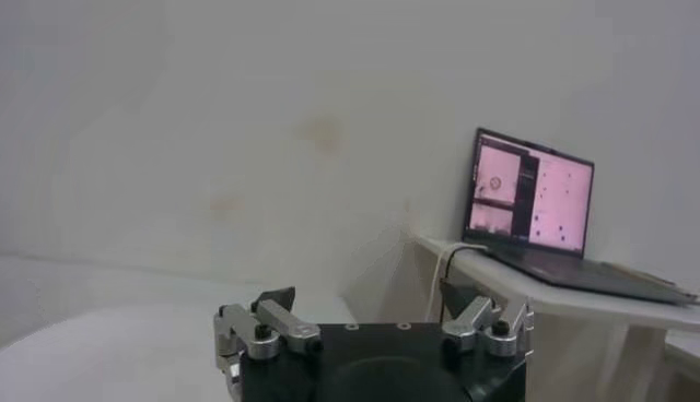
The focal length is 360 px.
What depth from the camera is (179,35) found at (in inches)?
24.14

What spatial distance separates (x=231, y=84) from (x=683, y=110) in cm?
118.1

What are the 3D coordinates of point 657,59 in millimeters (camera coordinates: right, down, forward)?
(799, -388, 934)

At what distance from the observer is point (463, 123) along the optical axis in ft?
2.60

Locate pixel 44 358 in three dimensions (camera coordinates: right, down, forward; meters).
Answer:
(-0.301, 0.147, 0.348)

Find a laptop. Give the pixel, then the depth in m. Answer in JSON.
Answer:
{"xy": [536, 213], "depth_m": 0.829}

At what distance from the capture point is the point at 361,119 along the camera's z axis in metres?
0.72

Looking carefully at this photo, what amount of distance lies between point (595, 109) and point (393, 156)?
56.3 centimetres

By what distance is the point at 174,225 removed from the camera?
649 millimetres

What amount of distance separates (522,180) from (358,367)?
31.44 inches

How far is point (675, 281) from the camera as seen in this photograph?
1.06 metres

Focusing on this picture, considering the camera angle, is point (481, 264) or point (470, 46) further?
point (470, 46)

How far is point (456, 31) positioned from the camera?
76.0cm

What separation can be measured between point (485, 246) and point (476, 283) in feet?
0.62

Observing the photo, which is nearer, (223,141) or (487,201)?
(223,141)

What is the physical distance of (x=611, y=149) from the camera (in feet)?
3.05

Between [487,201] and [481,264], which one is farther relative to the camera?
[487,201]

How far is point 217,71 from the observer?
25.08 inches
